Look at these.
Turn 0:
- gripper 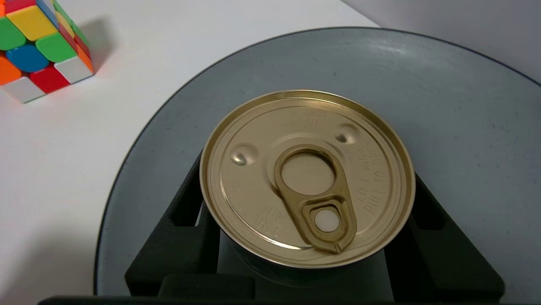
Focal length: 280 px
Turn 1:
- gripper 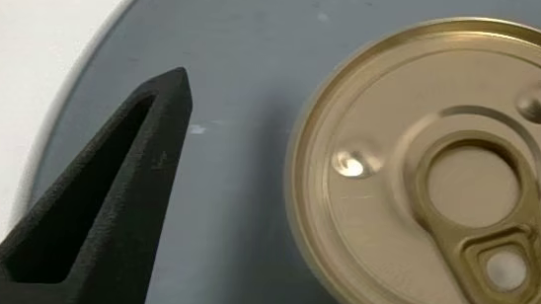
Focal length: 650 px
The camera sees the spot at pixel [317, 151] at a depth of 4.4 inches.
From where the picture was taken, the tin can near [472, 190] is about 4.1 inches away.
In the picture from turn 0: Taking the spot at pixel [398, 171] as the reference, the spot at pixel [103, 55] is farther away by 5.2 inches.
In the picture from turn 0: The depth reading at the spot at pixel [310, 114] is 4.2 inches.
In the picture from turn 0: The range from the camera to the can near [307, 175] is 3.7 inches.
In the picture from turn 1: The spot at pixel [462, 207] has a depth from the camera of 4.0 inches.
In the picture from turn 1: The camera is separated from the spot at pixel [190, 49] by 7.5 inches.
